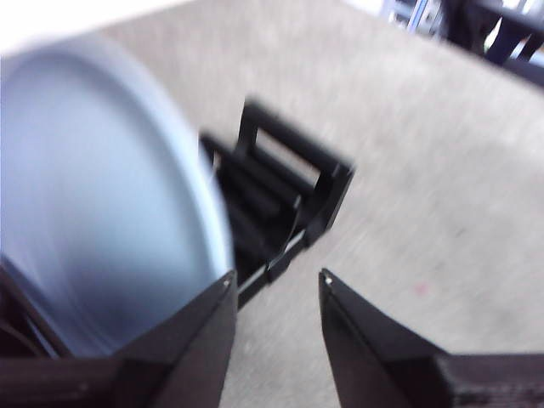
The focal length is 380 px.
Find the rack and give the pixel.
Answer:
(289,188)

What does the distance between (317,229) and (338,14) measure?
0.506 metres

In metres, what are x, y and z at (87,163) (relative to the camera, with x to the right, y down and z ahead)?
(-0.105, -0.022, 0.212)

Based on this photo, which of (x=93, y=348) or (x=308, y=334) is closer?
(x=93, y=348)

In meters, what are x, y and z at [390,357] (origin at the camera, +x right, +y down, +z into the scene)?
(0.022, 0.031, 0.077)

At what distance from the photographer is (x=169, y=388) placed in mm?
73

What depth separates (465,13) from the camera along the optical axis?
1185 mm

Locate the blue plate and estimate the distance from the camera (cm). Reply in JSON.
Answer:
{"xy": [94, 195], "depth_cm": 21.3}

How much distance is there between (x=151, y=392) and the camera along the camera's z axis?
0.065m

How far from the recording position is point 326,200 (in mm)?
332

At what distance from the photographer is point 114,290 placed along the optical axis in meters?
0.215

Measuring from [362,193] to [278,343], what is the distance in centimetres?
18.9

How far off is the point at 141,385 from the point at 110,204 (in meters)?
0.168

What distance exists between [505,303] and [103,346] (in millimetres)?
326

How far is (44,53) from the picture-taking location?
0.206 m

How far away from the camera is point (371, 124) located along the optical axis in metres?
0.494

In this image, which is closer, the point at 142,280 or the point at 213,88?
the point at 142,280

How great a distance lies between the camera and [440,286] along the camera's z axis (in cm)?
34.6
